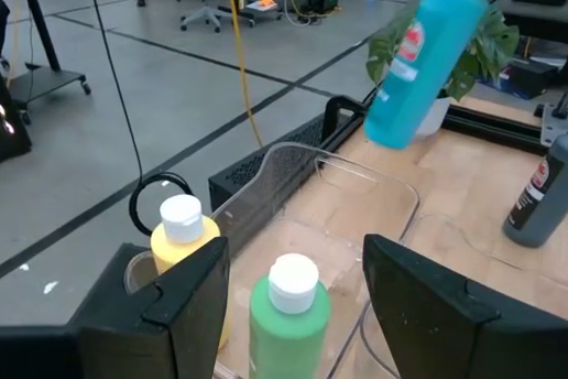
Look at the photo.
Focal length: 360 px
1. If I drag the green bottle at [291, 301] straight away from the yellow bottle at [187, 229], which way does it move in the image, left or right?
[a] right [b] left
a
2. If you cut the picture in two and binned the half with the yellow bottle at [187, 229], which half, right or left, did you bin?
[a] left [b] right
a
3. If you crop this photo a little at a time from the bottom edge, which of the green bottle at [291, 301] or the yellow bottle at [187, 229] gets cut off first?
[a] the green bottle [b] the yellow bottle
a
